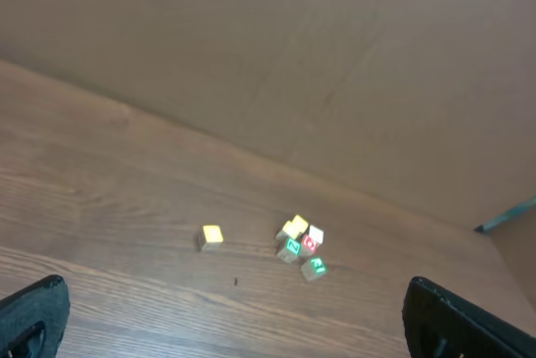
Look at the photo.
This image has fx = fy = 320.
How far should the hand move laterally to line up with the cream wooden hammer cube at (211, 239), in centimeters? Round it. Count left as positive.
3
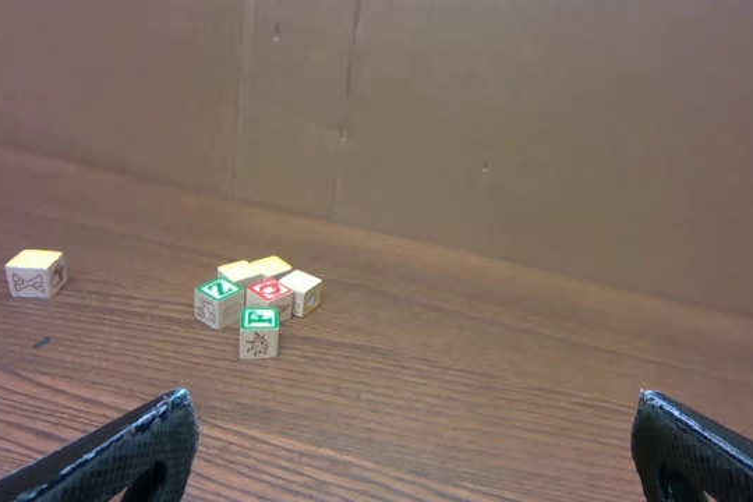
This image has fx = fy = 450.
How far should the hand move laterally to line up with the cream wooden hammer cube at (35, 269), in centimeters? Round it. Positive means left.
32
